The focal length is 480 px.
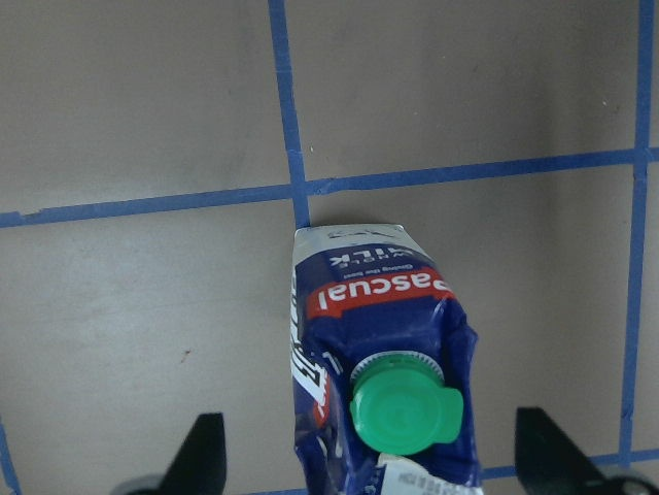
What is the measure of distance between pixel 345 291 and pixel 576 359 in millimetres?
270

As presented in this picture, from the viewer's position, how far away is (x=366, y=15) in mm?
301

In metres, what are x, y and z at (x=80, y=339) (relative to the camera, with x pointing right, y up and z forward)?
(-0.181, -0.066, 0.345)

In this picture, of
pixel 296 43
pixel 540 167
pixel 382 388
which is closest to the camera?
pixel 382 388

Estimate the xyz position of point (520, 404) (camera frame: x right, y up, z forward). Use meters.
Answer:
(0.145, -0.121, 0.368)

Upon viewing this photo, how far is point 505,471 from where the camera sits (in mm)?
382

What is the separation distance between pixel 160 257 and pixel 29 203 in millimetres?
92

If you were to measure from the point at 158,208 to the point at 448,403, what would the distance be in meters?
0.24

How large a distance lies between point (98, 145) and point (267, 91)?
0.12 meters

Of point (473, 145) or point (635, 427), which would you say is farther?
point (635, 427)

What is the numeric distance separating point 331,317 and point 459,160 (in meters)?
0.20

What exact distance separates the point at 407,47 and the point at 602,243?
0.19 metres

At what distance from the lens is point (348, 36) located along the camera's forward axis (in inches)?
11.93

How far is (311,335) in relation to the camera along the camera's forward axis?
0.517ft

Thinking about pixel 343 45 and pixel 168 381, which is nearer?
pixel 343 45

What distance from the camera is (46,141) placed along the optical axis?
1.023 ft

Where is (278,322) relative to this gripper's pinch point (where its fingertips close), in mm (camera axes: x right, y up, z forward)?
(-50, 4, 186)

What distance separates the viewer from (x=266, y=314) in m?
0.34

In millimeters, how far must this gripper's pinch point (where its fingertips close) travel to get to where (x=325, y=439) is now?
28

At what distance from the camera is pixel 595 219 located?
336 mm

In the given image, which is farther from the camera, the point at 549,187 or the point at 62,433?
the point at 62,433

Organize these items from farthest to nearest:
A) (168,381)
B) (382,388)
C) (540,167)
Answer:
(168,381) → (540,167) → (382,388)

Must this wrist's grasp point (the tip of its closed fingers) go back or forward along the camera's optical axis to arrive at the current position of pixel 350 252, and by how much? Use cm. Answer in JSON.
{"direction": "forward", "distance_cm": 5.3}

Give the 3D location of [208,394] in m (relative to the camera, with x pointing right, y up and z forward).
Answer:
(-0.092, -0.110, 0.358)

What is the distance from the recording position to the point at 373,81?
1.016ft

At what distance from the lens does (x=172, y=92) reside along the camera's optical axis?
30.7 cm

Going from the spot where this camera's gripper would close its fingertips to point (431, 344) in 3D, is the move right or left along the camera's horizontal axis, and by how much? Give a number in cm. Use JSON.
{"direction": "right", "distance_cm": 2.2}
